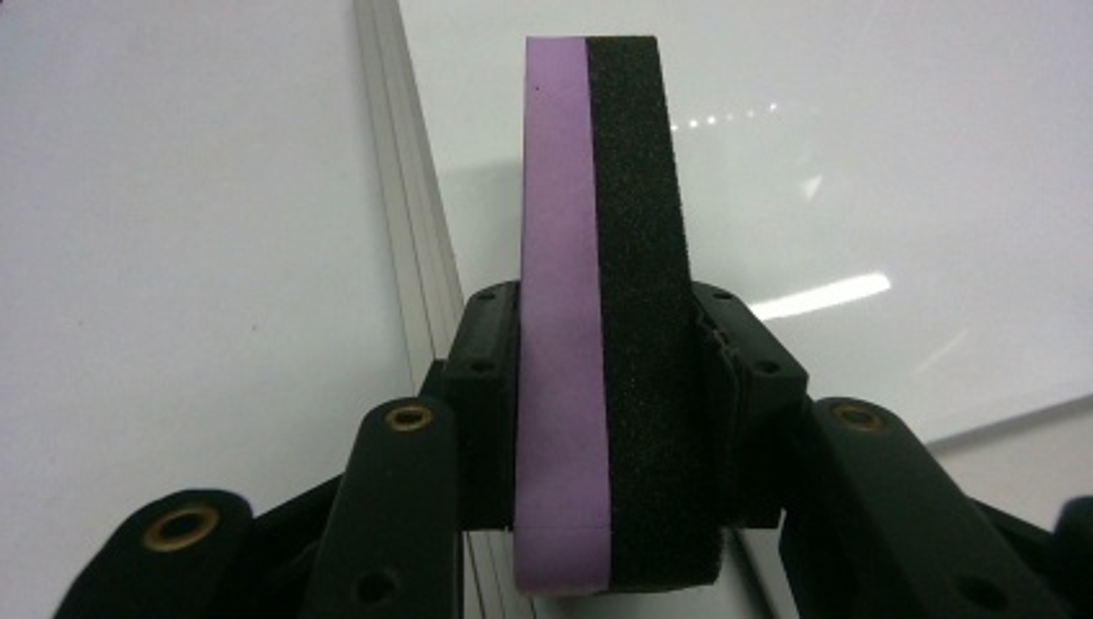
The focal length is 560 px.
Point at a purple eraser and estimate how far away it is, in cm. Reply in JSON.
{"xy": [563, 483], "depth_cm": 8.1}
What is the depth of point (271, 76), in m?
0.219
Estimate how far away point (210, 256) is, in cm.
18.1
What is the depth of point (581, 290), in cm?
9.4
